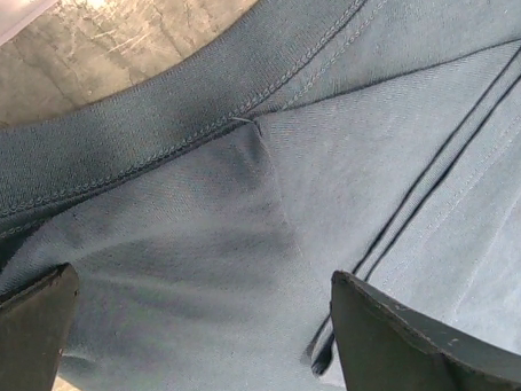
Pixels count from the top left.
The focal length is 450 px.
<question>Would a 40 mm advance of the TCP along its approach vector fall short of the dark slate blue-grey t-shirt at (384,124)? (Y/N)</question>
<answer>Y</answer>
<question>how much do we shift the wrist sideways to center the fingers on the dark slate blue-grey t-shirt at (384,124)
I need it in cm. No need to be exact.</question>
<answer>7 cm right</answer>
